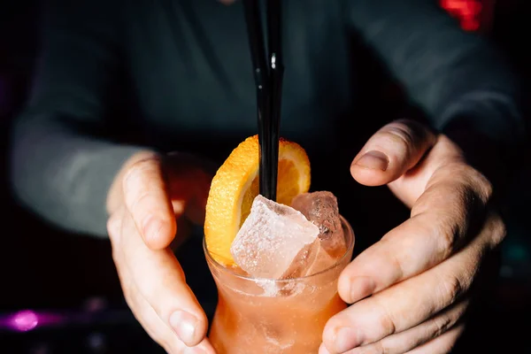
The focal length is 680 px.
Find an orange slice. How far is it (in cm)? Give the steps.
Pixel: (245, 190)
Edges: (204, 236), (295, 142)
Apparent size = √((295 − 204)² + (236 − 142)²) = 131 px
Physical size ≈ 6.3 cm
Distance from the camera = focal length × physical size / apparent size = 680 × 6.3 / 131 = 32.7 cm
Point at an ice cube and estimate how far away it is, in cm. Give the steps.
Pixel: (275, 242)
Edges: (235, 237), (319, 245)
Apparent size = √((319 − 235)² + (245 − 237)²) = 84 px
Physical size ≈ 4.0 cm
Distance from the camera = focal length × physical size / apparent size = 680 × 4.0 / 84 = 32.4 cm
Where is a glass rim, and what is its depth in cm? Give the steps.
Pixel: (286, 280)
Edges: (217, 267), (351, 250)
Apparent size = √((351 − 217)² + (267 − 250)²) = 135 px
Physical size ≈ 6.9 cm
Distance from the camera = focal length × physical size / apparent size = 680 × 6.9 / 135 = 34.8 cm
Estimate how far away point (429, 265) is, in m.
0.320
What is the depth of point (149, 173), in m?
0.343
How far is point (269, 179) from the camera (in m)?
0.325
